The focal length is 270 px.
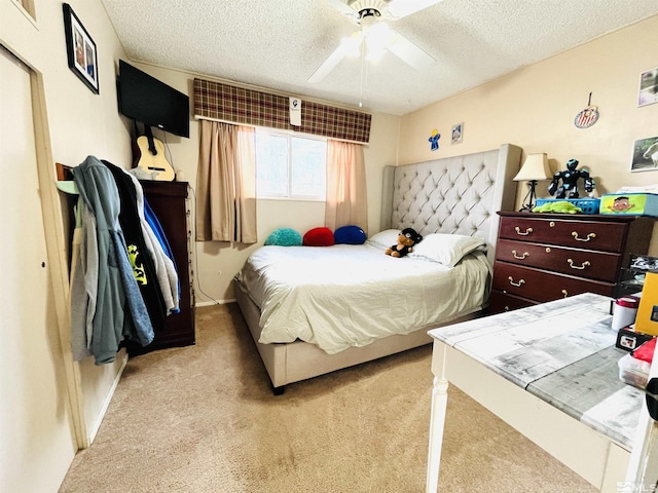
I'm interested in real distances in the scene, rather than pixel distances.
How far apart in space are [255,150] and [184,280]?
1689 mm

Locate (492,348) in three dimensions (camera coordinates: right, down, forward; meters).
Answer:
(0.41, 0.26, 0.67)

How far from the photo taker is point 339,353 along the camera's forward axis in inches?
67.7

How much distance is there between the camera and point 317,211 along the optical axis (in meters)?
3.42

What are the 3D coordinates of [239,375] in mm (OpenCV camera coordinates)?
(-598, 857, 1779)

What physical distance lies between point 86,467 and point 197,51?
285 centimetres

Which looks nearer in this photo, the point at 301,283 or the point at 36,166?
the point at 36,166

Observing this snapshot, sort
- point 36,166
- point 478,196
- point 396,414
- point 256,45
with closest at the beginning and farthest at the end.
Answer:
point 36,166 < point 396,414 < point 256,45 < point 478,196

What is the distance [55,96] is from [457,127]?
3196 millimetres

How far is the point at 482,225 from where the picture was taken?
259 cm

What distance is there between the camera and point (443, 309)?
2068 millimetres

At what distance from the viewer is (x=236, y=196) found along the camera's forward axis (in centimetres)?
296

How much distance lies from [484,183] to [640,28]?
127cm

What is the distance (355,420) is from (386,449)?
212 mm

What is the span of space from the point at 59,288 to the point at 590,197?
3.01 meters

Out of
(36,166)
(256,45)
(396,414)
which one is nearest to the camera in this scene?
(36,166)

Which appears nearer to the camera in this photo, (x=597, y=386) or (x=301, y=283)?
(x=597, y=386)

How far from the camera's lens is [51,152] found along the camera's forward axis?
1.08m

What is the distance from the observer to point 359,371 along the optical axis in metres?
1.86

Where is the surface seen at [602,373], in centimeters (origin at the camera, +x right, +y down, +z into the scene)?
(59, 27, 58)

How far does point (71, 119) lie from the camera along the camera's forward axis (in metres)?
1.30

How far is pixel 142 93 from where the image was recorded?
221cm

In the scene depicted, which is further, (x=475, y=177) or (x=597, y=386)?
(x=475, y=177)
